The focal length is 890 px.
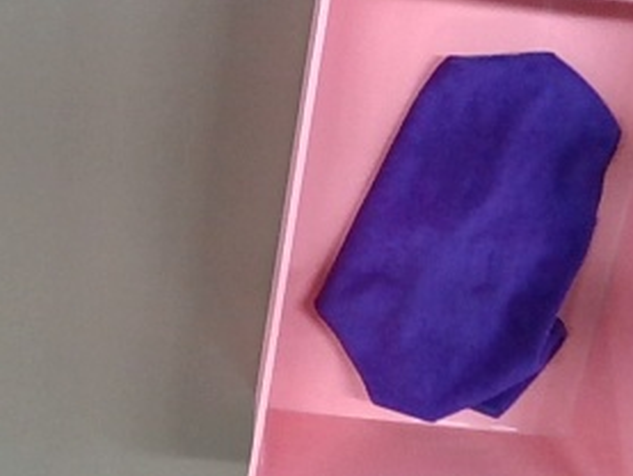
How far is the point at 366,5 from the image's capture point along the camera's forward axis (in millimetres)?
535

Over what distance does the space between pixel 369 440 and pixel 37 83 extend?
32.1 centimetres

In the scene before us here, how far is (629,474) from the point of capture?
0.58m

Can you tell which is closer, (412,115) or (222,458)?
(412,115)

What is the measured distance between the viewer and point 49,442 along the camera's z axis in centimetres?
61.5

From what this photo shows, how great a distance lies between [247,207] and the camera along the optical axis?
1.875ft

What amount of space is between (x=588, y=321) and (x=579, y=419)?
0.07 metres

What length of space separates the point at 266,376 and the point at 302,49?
198mm

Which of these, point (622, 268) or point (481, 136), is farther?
point (622, 268)

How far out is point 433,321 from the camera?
1.948 feet

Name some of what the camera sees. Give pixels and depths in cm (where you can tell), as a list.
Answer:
- cloth (476,232): 58.0 cm
- pink bin (291,319)

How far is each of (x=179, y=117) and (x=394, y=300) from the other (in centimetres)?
18.3

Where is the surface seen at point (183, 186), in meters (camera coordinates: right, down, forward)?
(-0.085, -0.033, 0.561)

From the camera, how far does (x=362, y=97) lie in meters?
0.56

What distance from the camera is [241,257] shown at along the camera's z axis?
1.913ft

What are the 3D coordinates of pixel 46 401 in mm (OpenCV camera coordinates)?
(-187, 113, 603)

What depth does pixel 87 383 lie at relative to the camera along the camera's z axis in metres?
0.60
